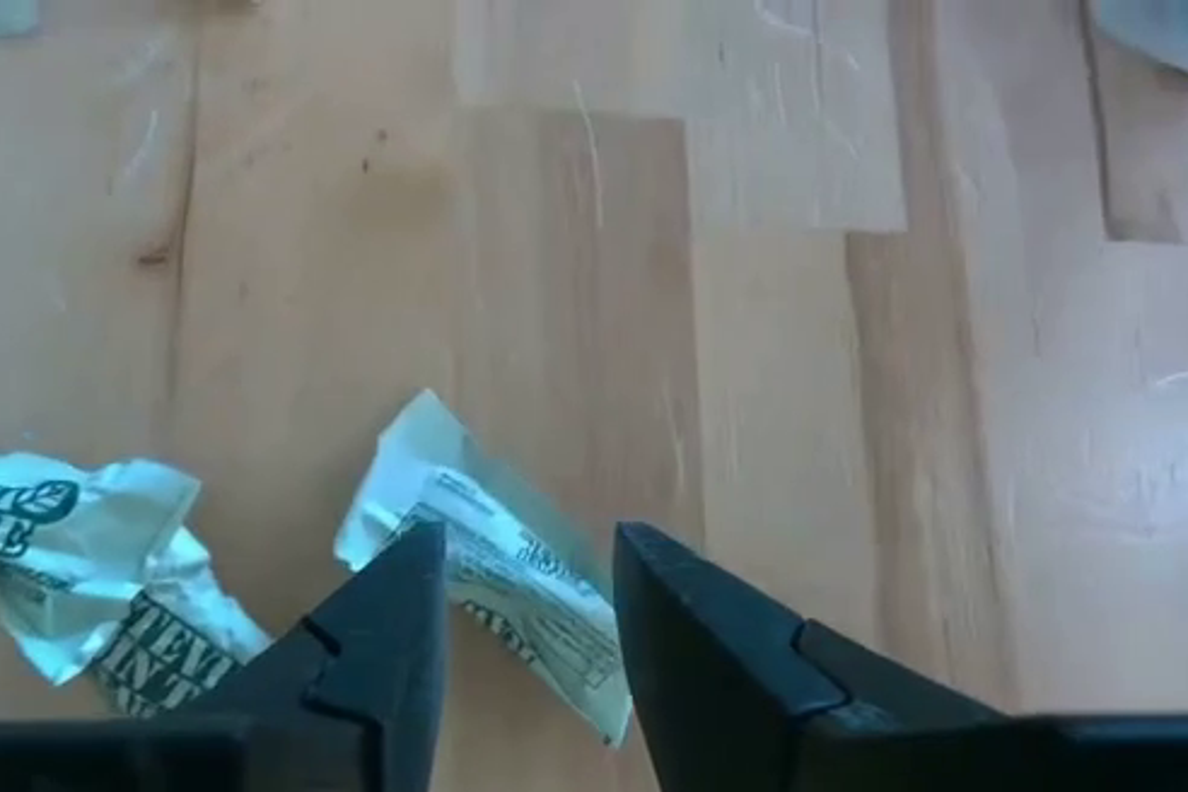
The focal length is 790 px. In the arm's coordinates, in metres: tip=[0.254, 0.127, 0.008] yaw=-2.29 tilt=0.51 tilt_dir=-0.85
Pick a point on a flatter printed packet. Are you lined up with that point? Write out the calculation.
Flatter printed packet: at (530, 583)
Spot straight below the gripper: (537, 562)
Offset right in the image ≈ -0.001 m
Offset up in the image ≈ -0.003 m
Image right, in the arm's axes = (cos(yaw), sin(yaw)) = (cos(-2.29), sin(-2.29)) = (-0.659, -0.752)
Image up, in the arm's axes = (-sin(yaw), cos(yaw)) = (0.752, -0.659)
Move = offset right × image right + offset up × image up = -0.001 × (-0.659, -0.752) + (-0.003) × (0.752, -0.659) = (-0.002, 0.003) m
Goal = tip + move = (0.254, 0.127) + (-0.002, 0.003) = (0.252, 0.130) m
Distance to move = √((-0.002)² + 0.003²) = 0.004 m
Lined up (within 0.02 m)? 0.004 < 0.02, so yes
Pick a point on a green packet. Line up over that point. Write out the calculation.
Green packet: at (100, 563)
Spot straight below the gripper: (537, 562)
Offset right in the image ≈ -0.063 m
Offset up in the image ≈ -0.001 m
Image right, in the arm's axes = (cos(yaw), sin(yaw)) = (cos(-2.29), sin(-2.29)) = (-0.659, -0.752)
Image up, in the arm's axes = (-sin(yaw), cos(yaw)) = (0.752, -0.659)
Move = offset right × image right + offset up × image up = -0.063 × (-0.659, -0.752) + (-0.001) × (0.752, -0.659) = (0.041, 0.048) m
Goal = tip + move = (0.254, 0.127) + (0.041, 0.048) = (0.295, 0.175) m
Distance to move = √(0.041² + 0.048²) = 0.063 m
Lined up before the move (within 0.02 m)? 0.063 ≥ 0.02, so no
